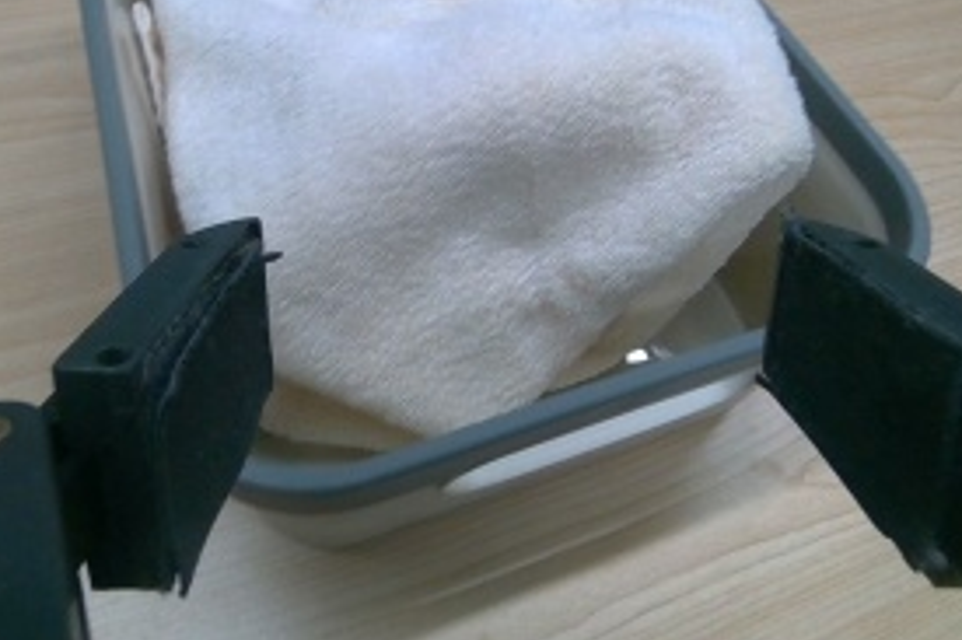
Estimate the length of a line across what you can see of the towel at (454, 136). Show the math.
Real size ≈ 16.2 cm
Edge pixels: (190, 226), (770, 30)
Apparent size = sqrt((770 - 190)^2 + (226 - 30)^2) = 612 px
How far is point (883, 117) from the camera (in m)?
0.342
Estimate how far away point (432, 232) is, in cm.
18.4
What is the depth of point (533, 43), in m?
0.186
